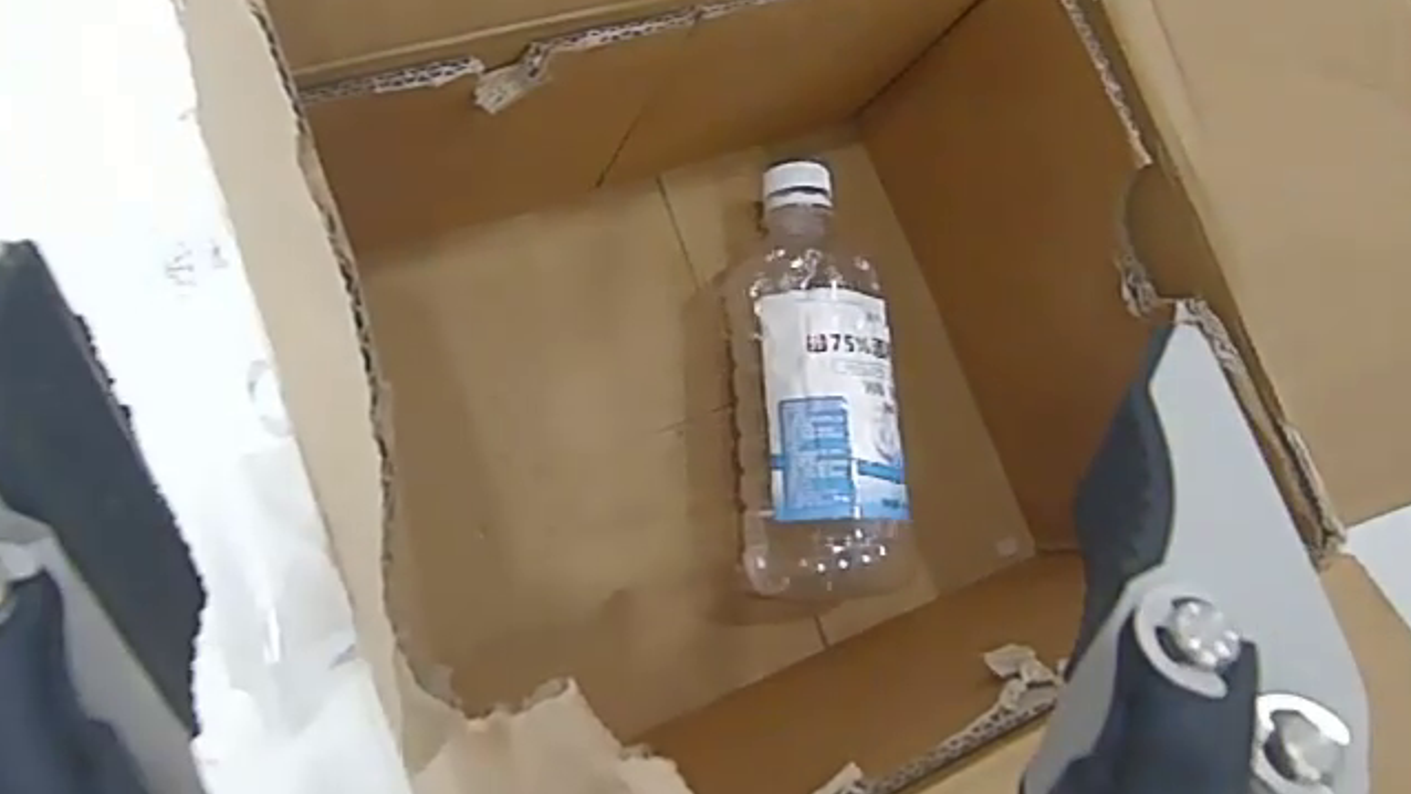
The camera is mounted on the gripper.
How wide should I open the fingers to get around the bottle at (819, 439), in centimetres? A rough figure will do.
6 cm

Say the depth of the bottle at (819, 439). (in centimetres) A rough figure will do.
38 cm

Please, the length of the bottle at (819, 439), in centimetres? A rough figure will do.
17 cm

